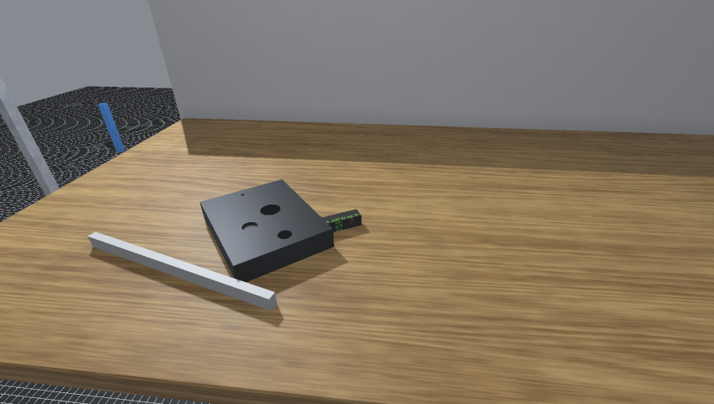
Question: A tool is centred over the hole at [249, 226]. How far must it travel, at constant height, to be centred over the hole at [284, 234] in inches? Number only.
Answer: 2.1

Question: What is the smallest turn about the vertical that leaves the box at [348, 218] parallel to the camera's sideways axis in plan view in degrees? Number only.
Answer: 23

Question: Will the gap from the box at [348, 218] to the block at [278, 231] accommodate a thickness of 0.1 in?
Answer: Yes

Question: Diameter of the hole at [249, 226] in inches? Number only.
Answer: 0.8

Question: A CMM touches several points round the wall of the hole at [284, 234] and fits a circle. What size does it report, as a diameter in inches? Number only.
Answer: 0.8

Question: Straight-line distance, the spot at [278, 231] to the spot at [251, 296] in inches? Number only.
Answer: 4.0

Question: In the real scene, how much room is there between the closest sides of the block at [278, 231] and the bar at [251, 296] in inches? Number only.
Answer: 0.2

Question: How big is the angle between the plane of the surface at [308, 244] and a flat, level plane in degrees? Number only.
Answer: 90

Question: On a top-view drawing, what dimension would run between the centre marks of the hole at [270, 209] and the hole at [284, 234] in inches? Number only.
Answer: 2.7

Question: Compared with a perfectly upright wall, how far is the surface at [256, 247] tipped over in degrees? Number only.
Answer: 90

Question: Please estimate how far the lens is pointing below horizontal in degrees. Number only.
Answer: 31

